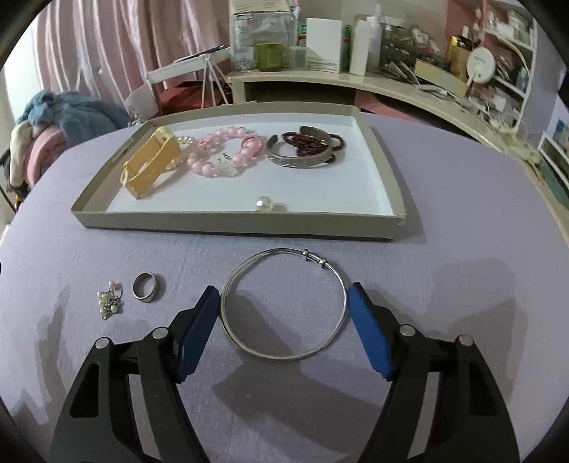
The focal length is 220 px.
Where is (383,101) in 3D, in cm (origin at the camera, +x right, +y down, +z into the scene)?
(28.9, -37.4, 50.5)

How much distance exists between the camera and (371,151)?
19.1cm

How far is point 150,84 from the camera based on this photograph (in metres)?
0.456

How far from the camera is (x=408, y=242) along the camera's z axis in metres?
0.144

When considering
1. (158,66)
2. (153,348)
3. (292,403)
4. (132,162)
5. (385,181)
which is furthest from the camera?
(158,66)

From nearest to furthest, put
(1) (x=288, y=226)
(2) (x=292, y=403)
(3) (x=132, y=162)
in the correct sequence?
(2) (x=292, y=403) < (1) (x=288, y=226) < (3) (x=132, y=162)

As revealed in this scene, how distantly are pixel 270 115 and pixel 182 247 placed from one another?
201mm

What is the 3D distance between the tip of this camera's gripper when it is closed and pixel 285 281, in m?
0.007

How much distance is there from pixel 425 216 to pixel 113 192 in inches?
12.55

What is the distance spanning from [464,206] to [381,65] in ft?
2.567

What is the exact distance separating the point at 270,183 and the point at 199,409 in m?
0.174

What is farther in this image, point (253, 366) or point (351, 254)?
point (351, 254)

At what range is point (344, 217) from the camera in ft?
0.416

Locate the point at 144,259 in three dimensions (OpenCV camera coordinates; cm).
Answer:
(-10.6, 2.1, 14.3)

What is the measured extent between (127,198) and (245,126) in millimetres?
168

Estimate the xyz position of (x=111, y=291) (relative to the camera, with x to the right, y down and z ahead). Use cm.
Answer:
(-13.0, 4.5, 12.3)

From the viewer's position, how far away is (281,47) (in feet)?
1.570

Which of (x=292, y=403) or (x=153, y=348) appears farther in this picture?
(x=292, y=403)

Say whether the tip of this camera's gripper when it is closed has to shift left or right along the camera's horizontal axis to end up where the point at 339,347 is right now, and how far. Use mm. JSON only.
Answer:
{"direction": "right", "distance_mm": 29}

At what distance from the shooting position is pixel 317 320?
0.115 metres

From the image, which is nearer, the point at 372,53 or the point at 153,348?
the point at 153,348

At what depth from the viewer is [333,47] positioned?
0.475 meters

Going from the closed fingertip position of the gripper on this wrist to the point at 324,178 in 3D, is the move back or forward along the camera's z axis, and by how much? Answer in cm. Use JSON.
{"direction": "forward", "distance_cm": 5.8}

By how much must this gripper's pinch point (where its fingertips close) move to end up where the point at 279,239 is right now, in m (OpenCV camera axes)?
(-0.004, -0.031, 0.020)

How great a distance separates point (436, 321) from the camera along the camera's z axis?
0.106 meters

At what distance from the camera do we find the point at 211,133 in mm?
252

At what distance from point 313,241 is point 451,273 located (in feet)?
0.356
